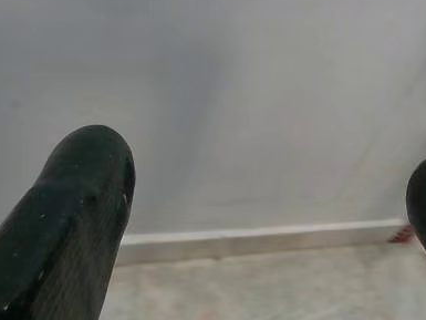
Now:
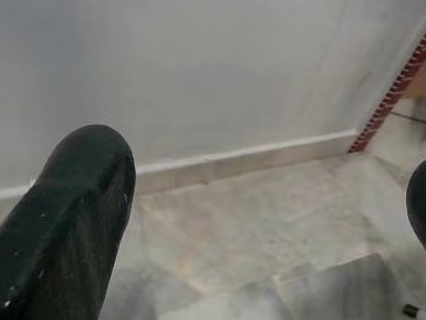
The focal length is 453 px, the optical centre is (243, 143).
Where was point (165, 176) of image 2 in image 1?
[170, 249]
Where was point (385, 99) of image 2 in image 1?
out of view
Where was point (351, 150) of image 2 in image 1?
[393, 240]
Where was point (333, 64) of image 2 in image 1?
[384, 151]
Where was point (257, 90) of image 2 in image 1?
[288, 171]
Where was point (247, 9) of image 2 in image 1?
[284, 86]
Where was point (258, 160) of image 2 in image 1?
[281, 241]
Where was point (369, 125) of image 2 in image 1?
hidden
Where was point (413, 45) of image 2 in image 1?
out of view
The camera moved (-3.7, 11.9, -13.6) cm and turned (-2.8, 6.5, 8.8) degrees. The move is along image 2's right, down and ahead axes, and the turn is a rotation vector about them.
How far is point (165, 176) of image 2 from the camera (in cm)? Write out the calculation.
In image 1: (170, 249)
Lens distortion: small
Without the rotation = (170, 249) rotated by (2.8, -6.5, -8.8) degrees = (133, 242)
Disparity in y = 242 - 176 = 66 px
Pixels from centre = 242 - 143 = 99 px
Depth = (focal length * move down - pixels from centre * move ahead) / disparity = (453 * 11.9 - 99 * (-13.6)) / 66 = (5390.7 - (-1346.4)) / 66 = 6737.1 / 66 = 102.1 cm
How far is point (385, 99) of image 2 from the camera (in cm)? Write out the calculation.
In image 1: out of view, so can't triangulate
Depth by eye ≈ 120.4 cm
